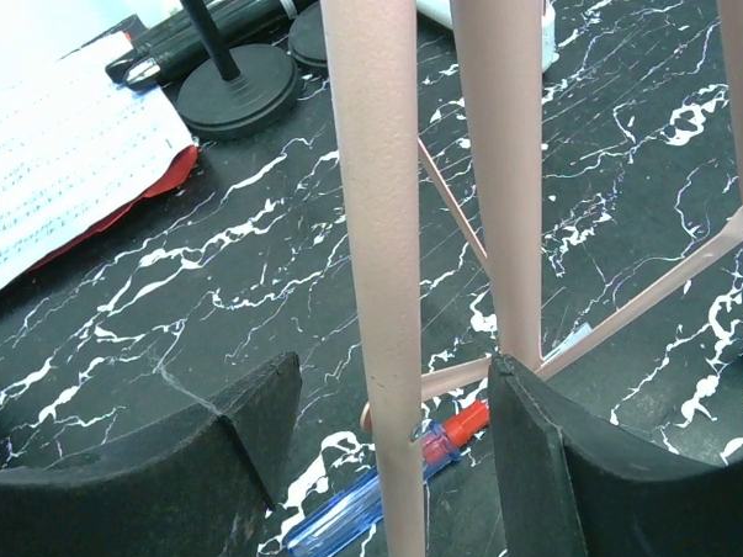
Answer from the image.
To reach the screwdriver at [349, 514], which vertical direction in the picture must the leg at [385, 74] travel? Answer: down
Name the horizontal side of the screwdriver at [349, 514], as seen in the picture, where the gripper is. Answer: right
Suppose the leg at [385, 74] doesn't move. Would the screwdriver at [349, 514] have to travel farther from the camera or closer to the camera to reach it? Answer: closer
